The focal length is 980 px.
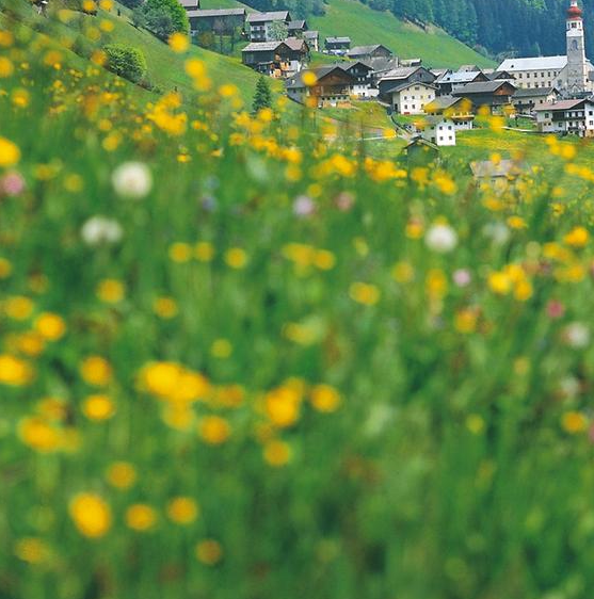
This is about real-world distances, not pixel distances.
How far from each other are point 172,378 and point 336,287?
158cm

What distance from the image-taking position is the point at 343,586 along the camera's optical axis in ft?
10.3

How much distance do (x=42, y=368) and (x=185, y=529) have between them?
1210mm

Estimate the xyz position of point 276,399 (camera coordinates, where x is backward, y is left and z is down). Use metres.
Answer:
(-3.62, 0.07, 0.37)

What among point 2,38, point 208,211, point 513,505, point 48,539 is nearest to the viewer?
point 48,539

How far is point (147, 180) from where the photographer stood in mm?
5322

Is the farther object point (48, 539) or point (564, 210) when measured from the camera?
point (564, 210)

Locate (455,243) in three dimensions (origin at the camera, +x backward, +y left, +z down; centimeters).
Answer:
(-572, -93, -33)

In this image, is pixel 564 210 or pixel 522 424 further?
pixel 564 210

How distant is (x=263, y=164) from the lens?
6271 millimetres

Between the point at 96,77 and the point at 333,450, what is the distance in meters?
7.81

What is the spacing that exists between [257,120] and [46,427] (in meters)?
5.82

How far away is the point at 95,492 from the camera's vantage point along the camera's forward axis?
322 cm

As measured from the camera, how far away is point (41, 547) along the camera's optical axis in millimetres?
3142

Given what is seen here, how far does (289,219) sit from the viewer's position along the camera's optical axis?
5.60 meters

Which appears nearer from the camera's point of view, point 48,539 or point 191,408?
point 48,539

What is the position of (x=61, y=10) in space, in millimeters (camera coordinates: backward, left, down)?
(-8731, 2114, -2598)

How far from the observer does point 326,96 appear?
9.66m

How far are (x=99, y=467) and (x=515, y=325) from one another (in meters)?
2.66

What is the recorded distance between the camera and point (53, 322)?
403cm

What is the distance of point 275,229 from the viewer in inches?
213

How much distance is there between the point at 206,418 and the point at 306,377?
0.67m

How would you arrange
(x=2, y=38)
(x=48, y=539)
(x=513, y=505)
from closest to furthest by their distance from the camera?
1. (x=48, y=539)
2. (x=513, y=505)
3. (x=2, y=38)
